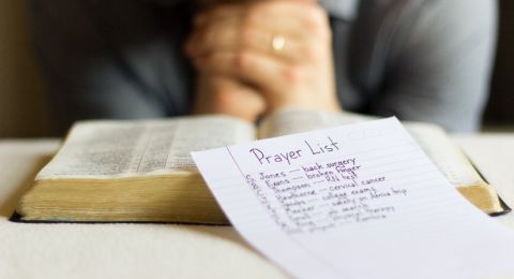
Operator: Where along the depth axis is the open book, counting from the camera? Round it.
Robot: Approximately 72 cm.
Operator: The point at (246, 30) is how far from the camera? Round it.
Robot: 102 cm or so.
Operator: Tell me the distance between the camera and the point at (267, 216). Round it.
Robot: Its depth is about 69 cm.
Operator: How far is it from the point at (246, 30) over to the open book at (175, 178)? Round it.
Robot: About 33 cm.
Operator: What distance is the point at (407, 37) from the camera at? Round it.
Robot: Estimated at 107 cm.
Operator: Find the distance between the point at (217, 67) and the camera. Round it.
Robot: Close to 102 cm.
